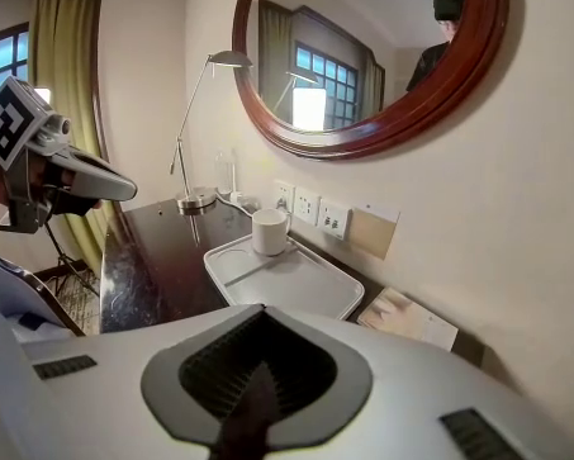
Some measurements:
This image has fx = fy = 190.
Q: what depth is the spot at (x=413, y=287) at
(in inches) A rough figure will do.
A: Around 15 inches.
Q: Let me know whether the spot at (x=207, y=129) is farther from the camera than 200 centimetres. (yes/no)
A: no
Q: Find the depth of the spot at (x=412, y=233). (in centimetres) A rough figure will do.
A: Roughly 35 centimetres from the viewpoint.
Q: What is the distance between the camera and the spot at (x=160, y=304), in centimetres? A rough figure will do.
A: About 34 centimetres from the camera.
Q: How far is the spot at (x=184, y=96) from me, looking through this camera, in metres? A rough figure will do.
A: That's 1.02 metres.
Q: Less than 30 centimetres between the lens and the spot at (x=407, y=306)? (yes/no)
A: no
